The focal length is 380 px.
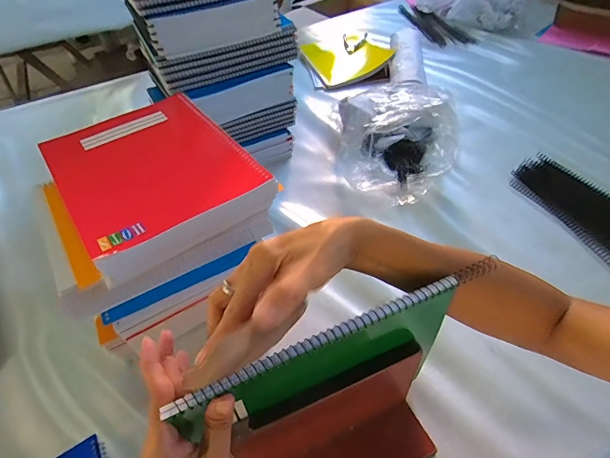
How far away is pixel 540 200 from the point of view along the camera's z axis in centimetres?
70.4

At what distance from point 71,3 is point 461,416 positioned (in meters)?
2.714

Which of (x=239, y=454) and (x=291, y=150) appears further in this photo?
(x=291, y=150)

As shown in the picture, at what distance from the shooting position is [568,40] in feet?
3.822

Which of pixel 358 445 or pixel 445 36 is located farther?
pixel 445 36

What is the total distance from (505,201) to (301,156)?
0.416 m

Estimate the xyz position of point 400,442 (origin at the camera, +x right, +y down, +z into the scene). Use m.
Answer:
(0.109, 0.244, 0.422)

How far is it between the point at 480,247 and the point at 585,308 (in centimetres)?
33.8

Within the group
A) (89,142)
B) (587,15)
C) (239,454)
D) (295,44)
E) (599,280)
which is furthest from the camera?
(587,15)

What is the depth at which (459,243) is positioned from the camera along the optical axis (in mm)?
681

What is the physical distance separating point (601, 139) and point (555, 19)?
2.070 ft

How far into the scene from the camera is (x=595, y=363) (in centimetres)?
31.9

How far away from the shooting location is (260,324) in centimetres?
23.2

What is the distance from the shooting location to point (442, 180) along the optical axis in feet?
2.378

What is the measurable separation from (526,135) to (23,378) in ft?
3.351

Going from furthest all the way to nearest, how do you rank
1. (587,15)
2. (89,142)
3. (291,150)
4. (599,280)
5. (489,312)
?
(587,15)
(291,150)
(599,280)
(89,142)
(489,312)

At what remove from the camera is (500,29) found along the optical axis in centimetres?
121.0

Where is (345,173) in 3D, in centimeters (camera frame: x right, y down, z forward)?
(7.7, -10.5, 72.6)

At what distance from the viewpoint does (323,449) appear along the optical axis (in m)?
0.412

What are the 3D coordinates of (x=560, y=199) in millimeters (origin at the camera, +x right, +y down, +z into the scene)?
(474, -54, 710)

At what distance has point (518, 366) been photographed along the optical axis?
0.476m

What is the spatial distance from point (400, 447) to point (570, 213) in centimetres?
54.7

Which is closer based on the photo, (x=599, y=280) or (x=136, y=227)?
(x=136, y=227)
